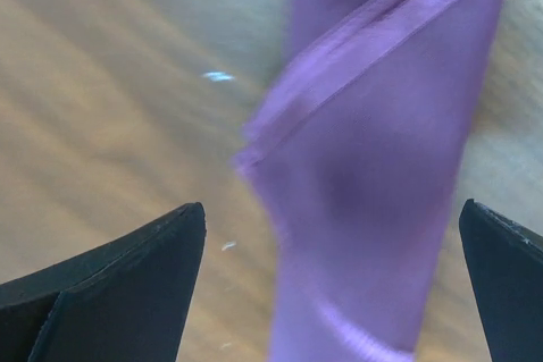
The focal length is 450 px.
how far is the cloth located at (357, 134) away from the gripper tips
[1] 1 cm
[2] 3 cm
2
